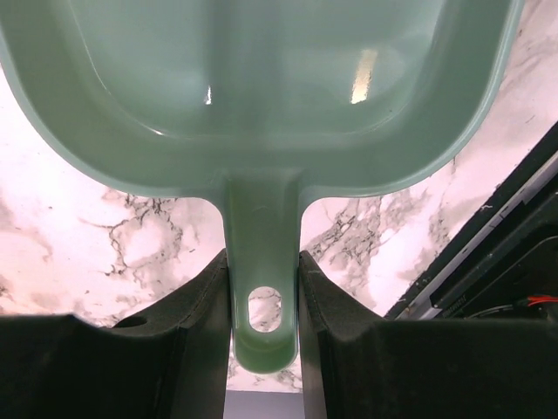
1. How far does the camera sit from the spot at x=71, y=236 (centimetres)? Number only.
20.8
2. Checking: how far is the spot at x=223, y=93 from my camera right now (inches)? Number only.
5.1
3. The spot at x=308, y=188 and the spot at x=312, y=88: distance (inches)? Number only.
1.7
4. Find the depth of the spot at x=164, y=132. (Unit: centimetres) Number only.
13.0
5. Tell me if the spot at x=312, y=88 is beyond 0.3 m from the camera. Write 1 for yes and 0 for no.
0
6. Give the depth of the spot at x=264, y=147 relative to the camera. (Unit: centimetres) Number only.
12.8
